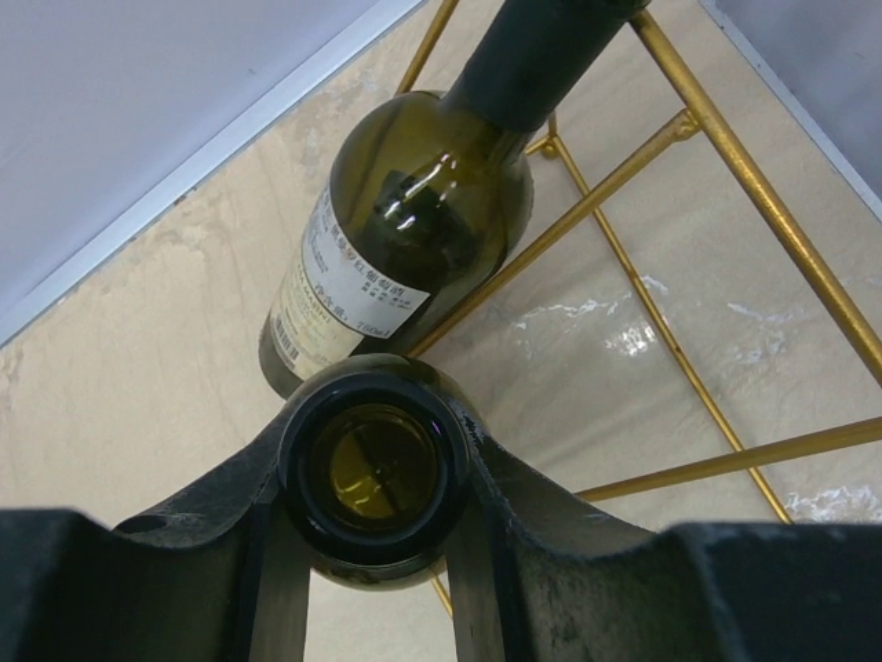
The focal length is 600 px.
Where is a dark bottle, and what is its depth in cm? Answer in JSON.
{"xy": [423, 206], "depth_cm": 19.5}
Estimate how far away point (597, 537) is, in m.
0.07
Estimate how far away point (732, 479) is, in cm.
32.0
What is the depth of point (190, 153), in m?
0.45
